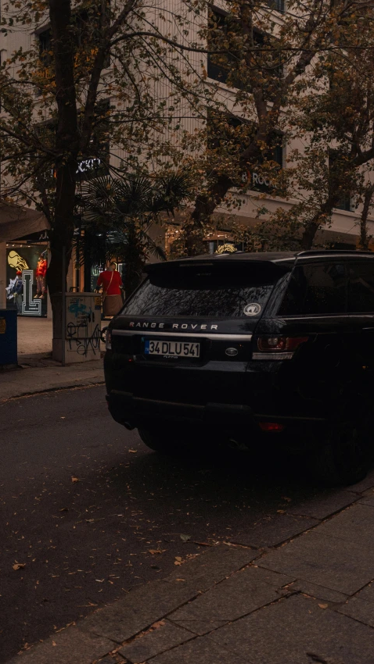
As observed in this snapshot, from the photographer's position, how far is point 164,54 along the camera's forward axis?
44.2 feet

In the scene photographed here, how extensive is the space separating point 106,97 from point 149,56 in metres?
9.19

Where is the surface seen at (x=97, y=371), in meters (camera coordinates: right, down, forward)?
(-1.52, 0.67, 11.77)

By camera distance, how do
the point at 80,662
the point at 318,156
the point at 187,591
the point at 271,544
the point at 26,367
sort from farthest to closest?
the point at 318,156, the point at 26,367, the point at 271,544, the point at 187,591, the point at 80,662

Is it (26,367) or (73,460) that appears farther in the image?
(26,367)

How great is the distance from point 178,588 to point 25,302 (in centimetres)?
2758

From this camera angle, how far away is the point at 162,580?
3454mm

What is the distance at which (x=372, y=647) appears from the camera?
9.02ft

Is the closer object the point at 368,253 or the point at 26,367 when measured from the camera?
the point at 368,253

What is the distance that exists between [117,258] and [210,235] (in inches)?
97.9

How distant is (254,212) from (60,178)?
13507mm

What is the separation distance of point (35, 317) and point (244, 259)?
997 inches

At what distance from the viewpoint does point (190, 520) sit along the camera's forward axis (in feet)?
14.3

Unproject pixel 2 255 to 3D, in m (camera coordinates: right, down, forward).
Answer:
(-8.22, -3.40, 30.96)

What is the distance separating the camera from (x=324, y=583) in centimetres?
331

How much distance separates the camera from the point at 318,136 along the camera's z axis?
69.6 feet

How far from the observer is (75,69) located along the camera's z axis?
1373 centimetres

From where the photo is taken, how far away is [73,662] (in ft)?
8.83

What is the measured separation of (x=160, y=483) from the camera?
5136mm

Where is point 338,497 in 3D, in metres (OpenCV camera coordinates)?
(1.04, 1.14, 4.78)

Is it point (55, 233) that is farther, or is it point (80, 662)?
point (55, 233)

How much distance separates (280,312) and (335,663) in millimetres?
2345

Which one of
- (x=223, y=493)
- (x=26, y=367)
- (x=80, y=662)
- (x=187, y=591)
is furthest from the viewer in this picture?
(x=26, y=367)
